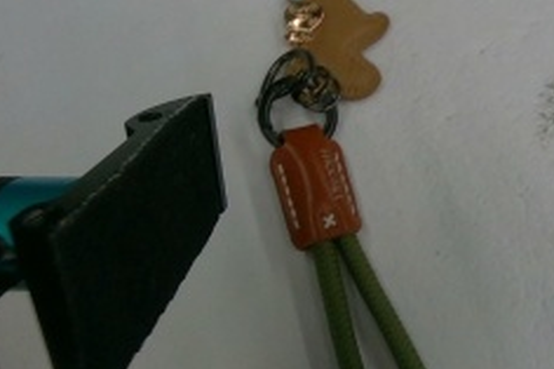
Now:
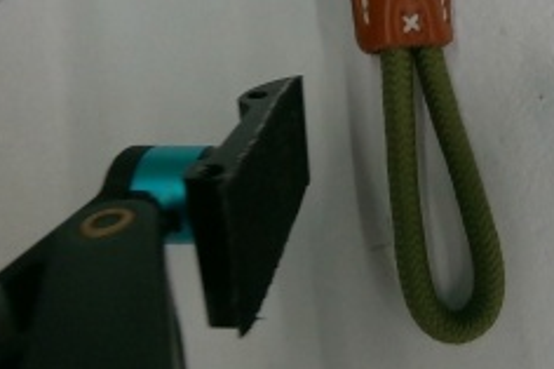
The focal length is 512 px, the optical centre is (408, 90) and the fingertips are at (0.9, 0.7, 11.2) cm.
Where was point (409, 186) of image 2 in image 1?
[350, 346]
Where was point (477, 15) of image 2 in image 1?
[378, 204]
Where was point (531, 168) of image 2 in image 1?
[443, 311]
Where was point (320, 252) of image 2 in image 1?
out of view
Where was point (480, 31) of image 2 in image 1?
[382, 216]
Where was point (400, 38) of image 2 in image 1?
[323, 234]
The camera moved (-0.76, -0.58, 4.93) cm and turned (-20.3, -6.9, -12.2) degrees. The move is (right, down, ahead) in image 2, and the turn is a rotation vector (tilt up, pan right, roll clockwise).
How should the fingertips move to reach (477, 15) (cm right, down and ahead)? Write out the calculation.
Match in image 1: (378, 204)
Lens distortion: small
With the camera's turn undone = (378, 204) rotated by (20.3, 6.9, 12.2) degrees = (436, 19)
Parallax in x = 436 - 477 = -41 px
Pixels from centre = 436 - 408 = 28 px
Depth = (focal length · move right - pixels from centre · move ahead) / parallax = (512 · (-0.76) - 28 · 4.93) / (-41) = (-389.12 - 138.04) / (-41) = -527.16 / (-41) = 12.9 cm
Right of the camera = (x - centre x) · depth / focal length = (477 - 408) · 12.9 / 512 = 1.7 cm
Down from the camera = (y - centre y) · depth / focal length = (15 - 90) · 12.9 / 512 = -1.9 cm
From the fingertips = (right, down, depth) - fingertips = (1.7, -1.9, 12.9) - (0.9, 0.7, 11.2) = (0.8, -2.6, 1.7) cm
Would the fingertips close on that exact spot? no
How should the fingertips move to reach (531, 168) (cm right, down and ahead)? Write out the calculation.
Match in image 1: (443, 311)
Lens distortion: small
With the camera's turn undone = (443, 311) rotated by (20.3, 6.9, 12.2) degrees = (475, 128)
Parallax in x = 475 - 531 = -56 px
Pixels from centre = 475 - 408 = 67 px
Depth = (focal length · move right - pixels from centre · move ahead) / parallax = (512 · (-0.76) - 67 · 4.93) / (-56) = (-389.12 - 330.31) / (-56) = -719.43 / (-56) = 12.8 cm
Right of the camera = (x - centre x) · depth / focal length = (531 - 408) · 12.8 / 512 = 3.1 cm
Down from the camera = (y - centre y) · depth / focal length = (168 - 90) · 12.8 / 512 = 2.0 cm
From the fingertips = (right, down, depth) - fingertips = (3.1, 2.0, 12.8) - (0.9, 0.7, 11.2) = (2.2, 1.3, 1.6) cm
Would the fingertips close on that exact spot? maybe
